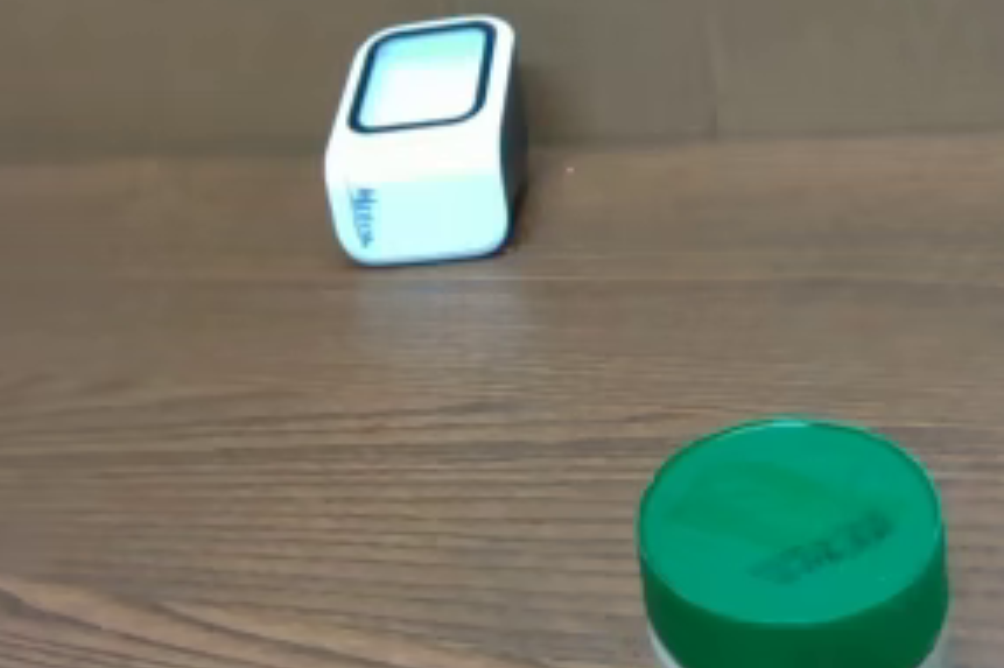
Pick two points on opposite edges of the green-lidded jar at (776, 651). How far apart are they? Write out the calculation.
Actual span ≈ 5.9 cm
Edges: (660, 665), (945, 632)
Apparent span = √((945 - 660)² + (665 - 632)²) = 287 px
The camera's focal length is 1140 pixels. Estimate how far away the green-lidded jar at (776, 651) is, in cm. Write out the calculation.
Depth = focal length × actual span / apparent span = 1140 × 5.9 / 287 = 23.4 cm
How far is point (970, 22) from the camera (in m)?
0.56
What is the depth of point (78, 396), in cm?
51.1
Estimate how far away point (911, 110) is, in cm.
59.5
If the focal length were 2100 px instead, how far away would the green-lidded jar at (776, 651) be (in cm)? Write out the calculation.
Depth = focal length × actual span / apparent span = 2100 × 5.9 / 287 = 43.2 cm
